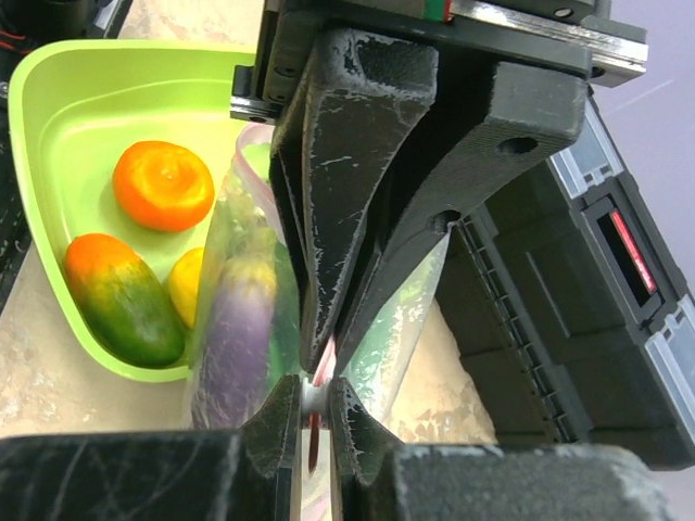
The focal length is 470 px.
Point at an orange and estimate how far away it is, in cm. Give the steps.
Location: (163, 185)
Edge pixels: (149, 228), (177, 144)
Apparent span = √((177 - 149)² + (228 - 144)²) = 89 px
True span ≈ 7.7 cm
Depth = focal length × true span / apparent span = 470 × 7.7 / 89 = 40.7 cm
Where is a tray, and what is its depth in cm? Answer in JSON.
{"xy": [73, 98], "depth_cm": 40.2}
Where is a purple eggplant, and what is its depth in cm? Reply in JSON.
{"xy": [230, 337], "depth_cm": 21.3}
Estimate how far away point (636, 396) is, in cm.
43.8
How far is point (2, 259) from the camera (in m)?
0.364
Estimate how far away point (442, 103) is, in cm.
10.2
